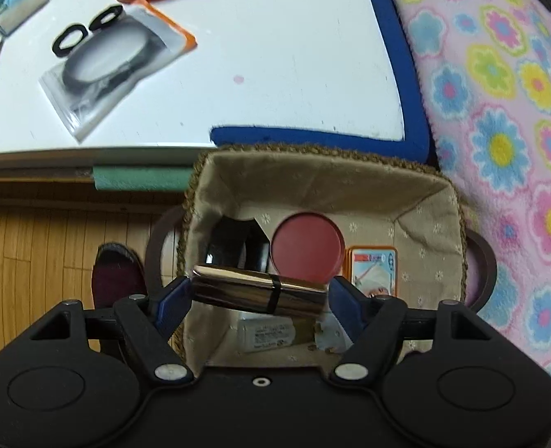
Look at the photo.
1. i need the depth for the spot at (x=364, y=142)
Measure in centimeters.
27.3 centimeters
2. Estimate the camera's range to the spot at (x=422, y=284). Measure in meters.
0.272 meters
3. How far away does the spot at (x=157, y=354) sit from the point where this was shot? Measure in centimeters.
6.7 centimeters
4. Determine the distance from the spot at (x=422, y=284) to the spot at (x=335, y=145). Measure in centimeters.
15.8 centimeters
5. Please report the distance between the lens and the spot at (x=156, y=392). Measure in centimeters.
5.4 centimeters
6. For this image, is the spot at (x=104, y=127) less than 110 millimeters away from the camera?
No
